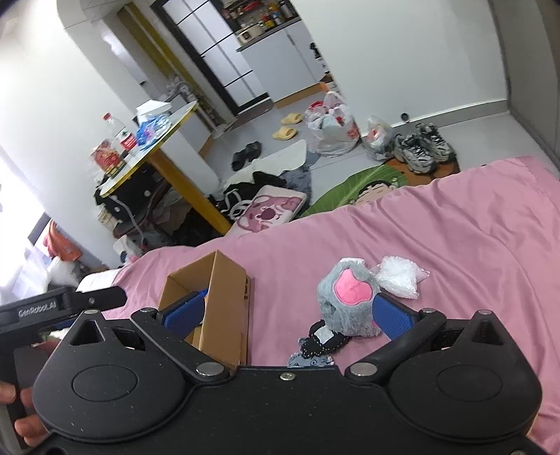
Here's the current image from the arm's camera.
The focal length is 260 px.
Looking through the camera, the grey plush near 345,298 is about 0.275 meters away.
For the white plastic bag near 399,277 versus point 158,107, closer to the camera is the white plastic bag near 399,277.
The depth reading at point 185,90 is 2.372 meters.
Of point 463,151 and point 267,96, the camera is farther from point 267,96.
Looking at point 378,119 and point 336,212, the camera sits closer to point 336,212.
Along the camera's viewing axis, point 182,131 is 2.316 meters out.
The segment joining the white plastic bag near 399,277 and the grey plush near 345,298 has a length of 0.073 meters.
